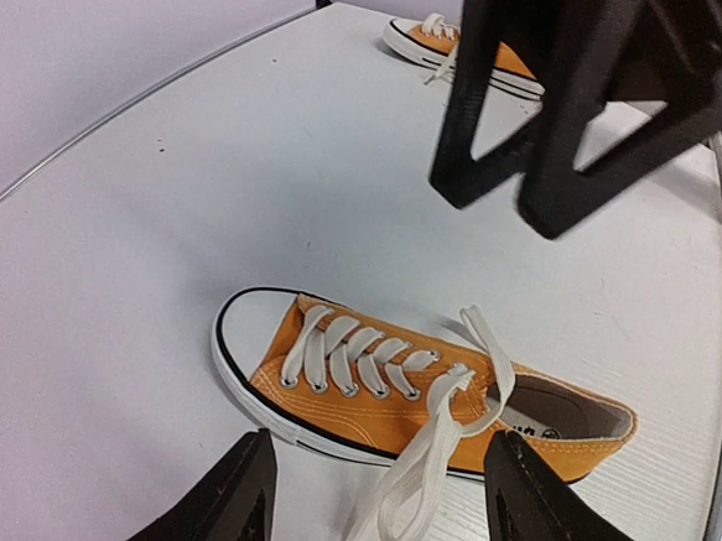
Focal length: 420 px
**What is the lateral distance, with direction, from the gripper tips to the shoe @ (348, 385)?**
2.0 cm left

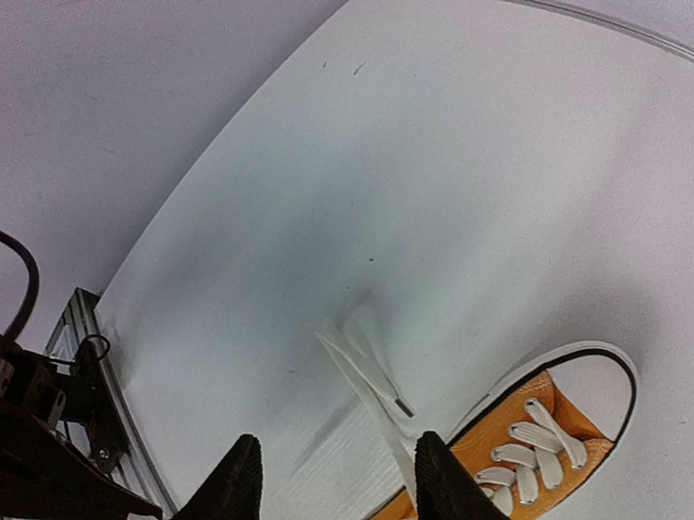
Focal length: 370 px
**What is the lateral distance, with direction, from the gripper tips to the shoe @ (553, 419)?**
11.5 cm right

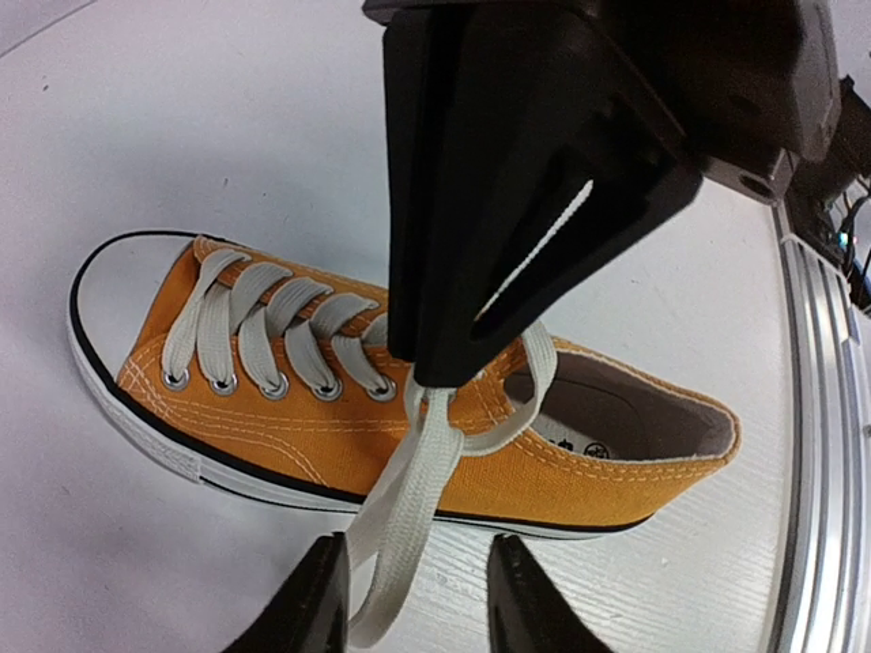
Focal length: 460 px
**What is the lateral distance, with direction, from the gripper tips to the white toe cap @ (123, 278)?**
10.6 cm left

